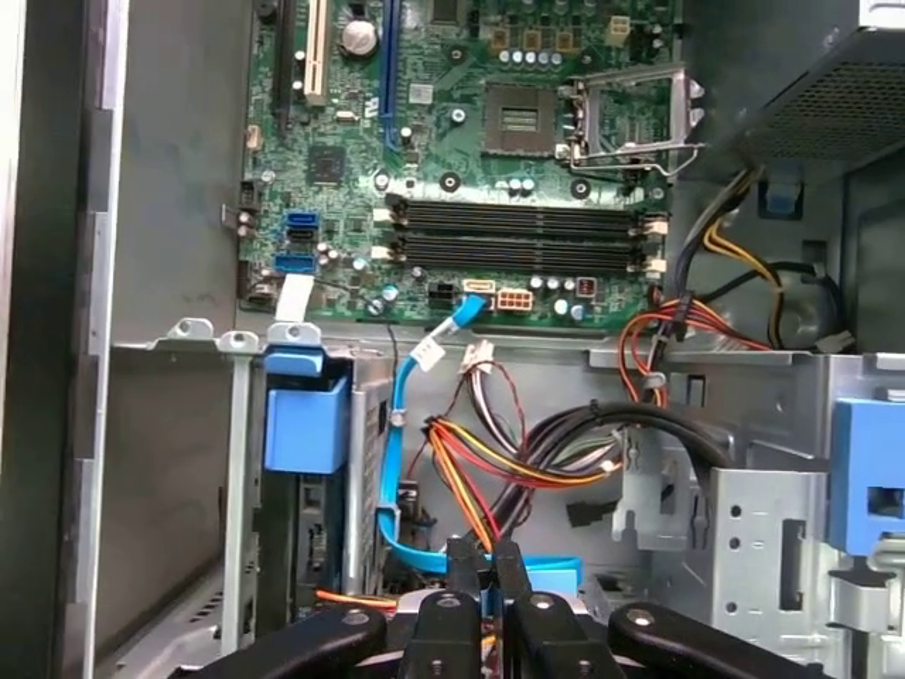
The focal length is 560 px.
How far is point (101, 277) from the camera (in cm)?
17.1
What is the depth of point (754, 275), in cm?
32.6
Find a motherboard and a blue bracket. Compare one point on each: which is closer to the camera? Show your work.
Motherboard: pixel (447, 149), depth ≈ 32.1 cm
Blue bracket: pixel (868, 427), depth ≈ 16.4 cm
Comparison: 16.4 < 32.1
Closer to the camera: blue bracket
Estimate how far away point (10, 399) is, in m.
0.164
